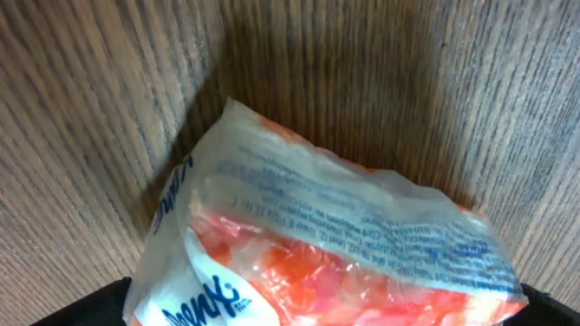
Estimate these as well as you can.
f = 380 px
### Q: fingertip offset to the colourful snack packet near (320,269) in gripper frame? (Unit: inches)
0.0 inches right, 1.0 inches up, 0.7 inches back

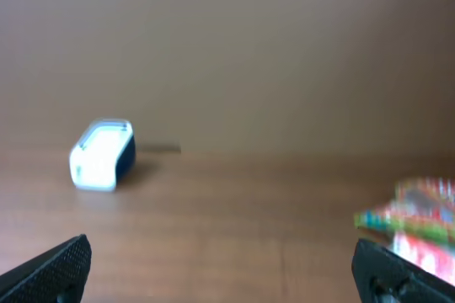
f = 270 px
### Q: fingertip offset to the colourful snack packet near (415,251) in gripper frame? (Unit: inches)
8.2 inches right, 5.9 inches down, 5.9 inches forward

